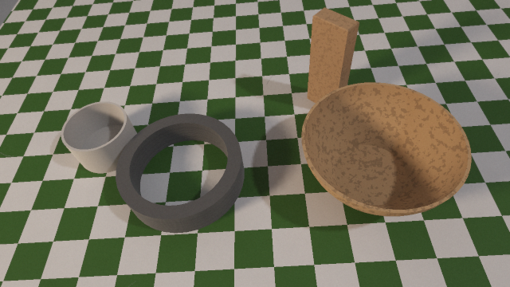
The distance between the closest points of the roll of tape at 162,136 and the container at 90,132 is 0.5 centimeters.
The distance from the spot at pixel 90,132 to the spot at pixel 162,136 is 7.5 centimeters.
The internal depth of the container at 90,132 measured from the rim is 2.9 centimeters.
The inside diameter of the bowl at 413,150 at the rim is 10.6 centimeters.
